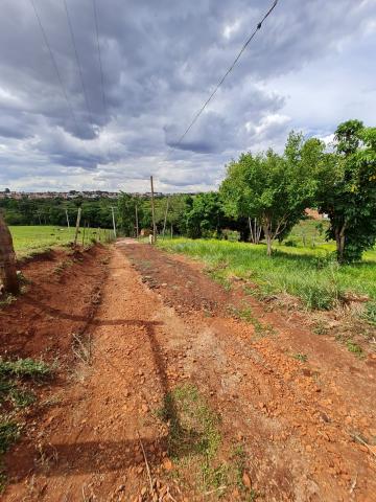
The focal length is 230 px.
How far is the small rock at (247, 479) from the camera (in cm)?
198.8
